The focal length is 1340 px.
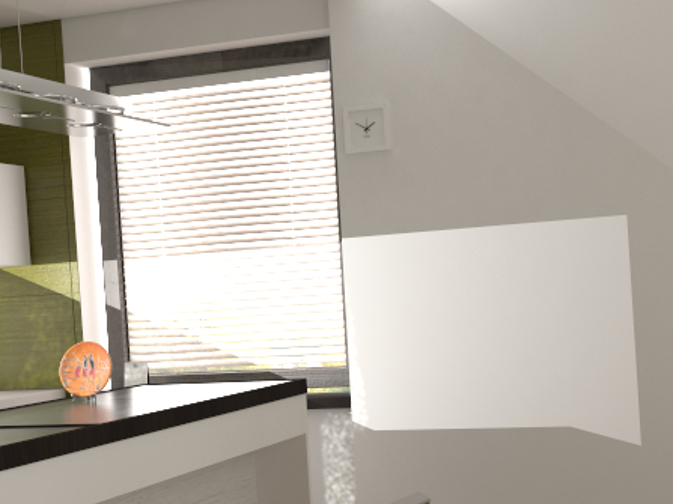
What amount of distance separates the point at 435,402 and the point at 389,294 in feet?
1.50

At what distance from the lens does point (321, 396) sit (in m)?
5.38

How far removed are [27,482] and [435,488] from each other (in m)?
2.39

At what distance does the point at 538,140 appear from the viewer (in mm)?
5003

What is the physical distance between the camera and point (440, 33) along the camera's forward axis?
5132mm

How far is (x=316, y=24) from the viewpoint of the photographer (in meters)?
5.42

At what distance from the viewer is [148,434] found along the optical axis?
3.60 metres

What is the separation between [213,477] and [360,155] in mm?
1468

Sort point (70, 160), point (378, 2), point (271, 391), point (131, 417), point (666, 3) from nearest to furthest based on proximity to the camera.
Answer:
point (131, 417)
point (271, 391)
point (666, 3)
point (378, 2)
point (70, 160)

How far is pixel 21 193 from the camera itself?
5.81 m

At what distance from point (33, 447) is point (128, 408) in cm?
83

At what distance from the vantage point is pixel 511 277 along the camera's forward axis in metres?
5.03

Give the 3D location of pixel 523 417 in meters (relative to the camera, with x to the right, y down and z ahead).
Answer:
(0.70, 0.62, 5.01)

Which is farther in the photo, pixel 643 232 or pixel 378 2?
pixel 378 2

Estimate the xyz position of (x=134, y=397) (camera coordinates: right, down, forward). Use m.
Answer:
(-0.66, 0.47, 4.30)

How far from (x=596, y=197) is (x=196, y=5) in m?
1.85

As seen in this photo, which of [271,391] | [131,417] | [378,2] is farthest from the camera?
[378,2]

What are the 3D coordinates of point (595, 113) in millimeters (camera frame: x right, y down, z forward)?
(938, -497, 4934)

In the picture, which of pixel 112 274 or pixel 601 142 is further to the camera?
pixel 112 274

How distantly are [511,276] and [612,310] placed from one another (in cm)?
39

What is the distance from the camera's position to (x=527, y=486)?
197 inches

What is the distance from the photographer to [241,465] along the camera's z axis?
15.3ft

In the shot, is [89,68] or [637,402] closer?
[637,402]
